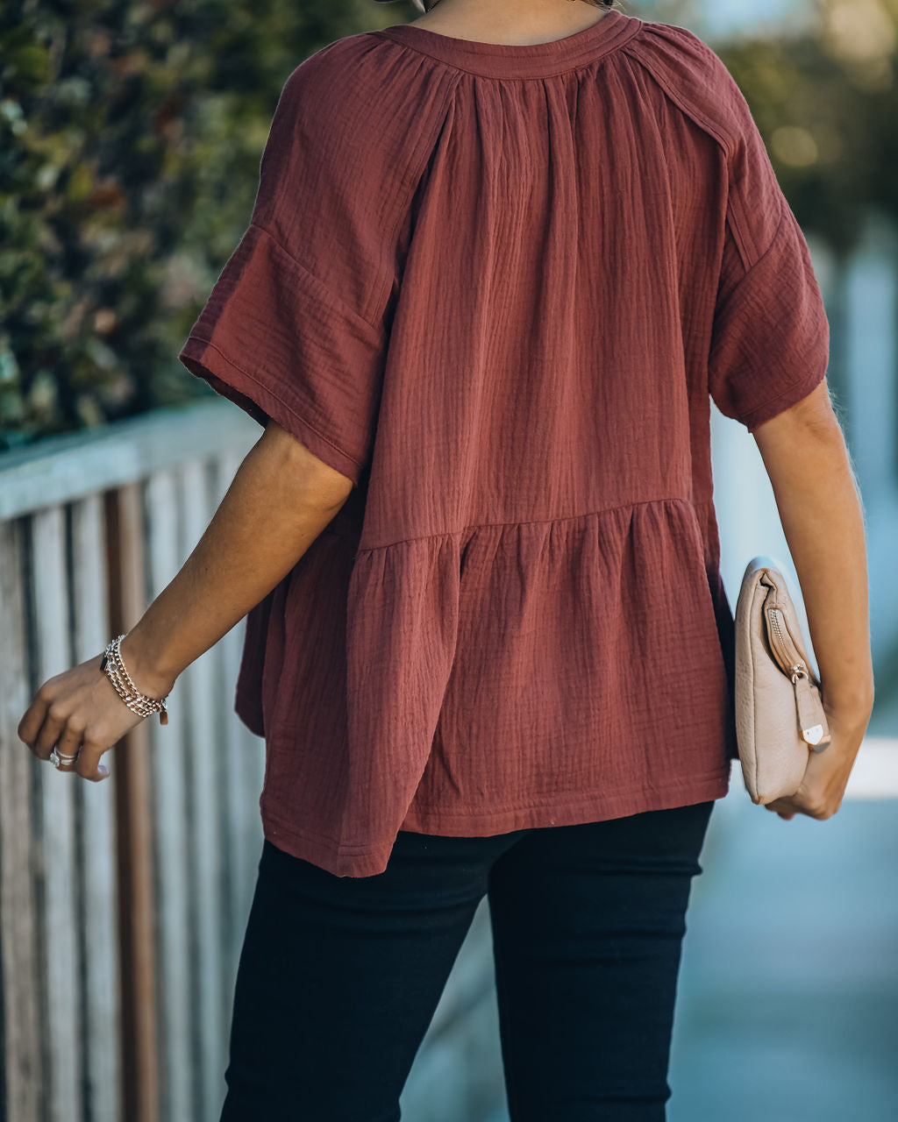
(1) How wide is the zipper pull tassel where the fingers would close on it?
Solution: Approx. 0.02 metres.
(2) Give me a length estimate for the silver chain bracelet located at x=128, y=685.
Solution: Approx. 0.07 metres.
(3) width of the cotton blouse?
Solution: Approx. 0.60 metres.
